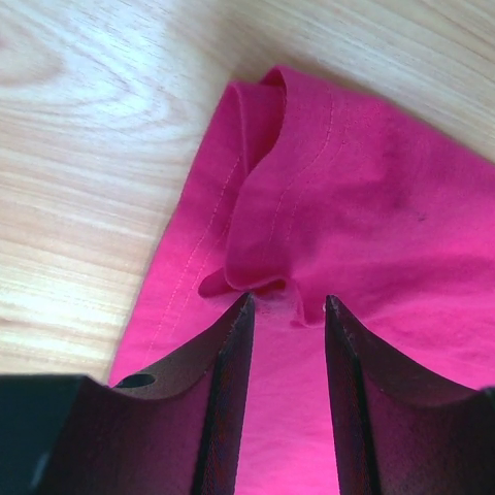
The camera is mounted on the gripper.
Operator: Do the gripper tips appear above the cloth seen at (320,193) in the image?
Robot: no
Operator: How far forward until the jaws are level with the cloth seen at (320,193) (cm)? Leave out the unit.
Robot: 3.4
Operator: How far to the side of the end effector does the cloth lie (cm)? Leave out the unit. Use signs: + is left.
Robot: -1.2
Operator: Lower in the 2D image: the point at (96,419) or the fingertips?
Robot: the point at (96,419)
